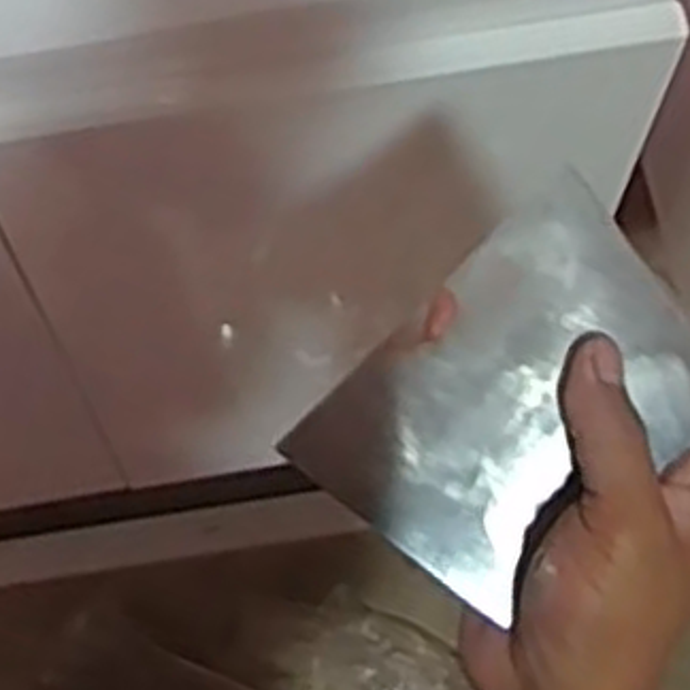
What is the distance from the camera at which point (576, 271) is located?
423 millimetres

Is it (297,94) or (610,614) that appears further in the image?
(297,94)

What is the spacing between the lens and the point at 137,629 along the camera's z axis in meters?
1.530

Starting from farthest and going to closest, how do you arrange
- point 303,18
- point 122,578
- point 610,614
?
1. point 122,578
2. point 303,18
3. point 610,614

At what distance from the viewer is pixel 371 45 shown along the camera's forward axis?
0.662 meters

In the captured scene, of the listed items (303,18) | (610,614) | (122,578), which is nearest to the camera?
(610,614)

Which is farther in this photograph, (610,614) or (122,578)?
(122,578)

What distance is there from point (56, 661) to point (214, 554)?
8.27 inches

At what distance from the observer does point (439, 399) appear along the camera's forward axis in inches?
16.62

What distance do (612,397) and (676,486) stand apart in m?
0.035

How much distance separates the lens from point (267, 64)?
0.666m

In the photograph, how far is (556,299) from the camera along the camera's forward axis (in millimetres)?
425

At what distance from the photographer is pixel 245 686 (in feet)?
4.916

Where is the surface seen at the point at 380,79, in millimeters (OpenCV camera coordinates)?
(17, -127, 680)

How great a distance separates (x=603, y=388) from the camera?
16.03 inches

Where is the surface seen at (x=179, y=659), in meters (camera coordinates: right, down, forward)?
(-0.182, 0.346, 1.510)

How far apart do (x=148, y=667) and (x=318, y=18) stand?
1.022 m

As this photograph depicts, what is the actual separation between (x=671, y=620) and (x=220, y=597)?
1172 millimetres

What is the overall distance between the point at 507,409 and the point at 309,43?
0.948ft

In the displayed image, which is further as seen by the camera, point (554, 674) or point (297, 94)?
point (297, 94)

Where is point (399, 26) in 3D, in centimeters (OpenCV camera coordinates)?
(2.5, -14.6, 65.3)

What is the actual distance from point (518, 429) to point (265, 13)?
0.976ft

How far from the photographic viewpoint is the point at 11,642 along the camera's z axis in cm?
152.0
